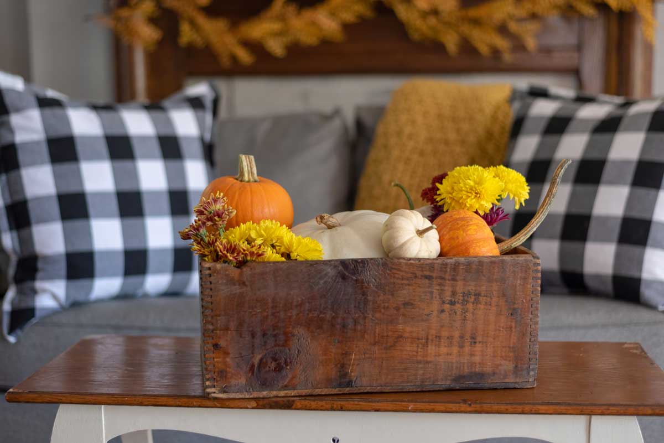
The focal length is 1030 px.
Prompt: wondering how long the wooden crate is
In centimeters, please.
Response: 41

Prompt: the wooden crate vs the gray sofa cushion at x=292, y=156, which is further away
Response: gray sofa cushion

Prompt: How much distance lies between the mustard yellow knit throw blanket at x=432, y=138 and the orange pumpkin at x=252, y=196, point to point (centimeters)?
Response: 98

